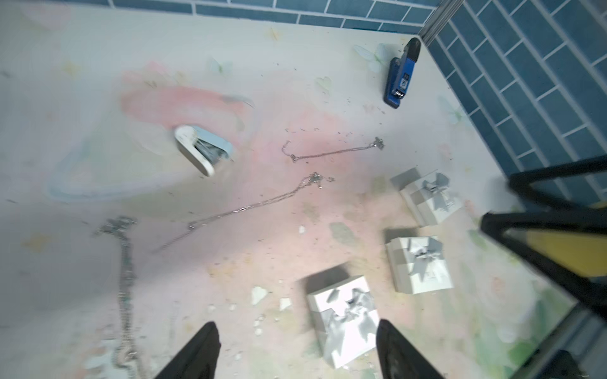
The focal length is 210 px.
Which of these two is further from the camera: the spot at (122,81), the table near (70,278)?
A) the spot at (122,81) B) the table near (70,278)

A)

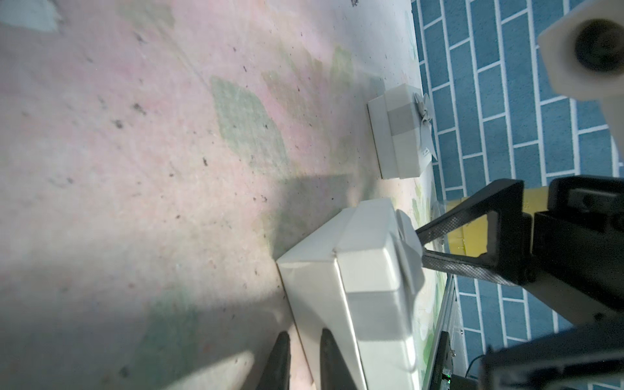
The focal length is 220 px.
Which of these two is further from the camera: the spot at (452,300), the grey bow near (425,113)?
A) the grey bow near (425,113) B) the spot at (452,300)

B)

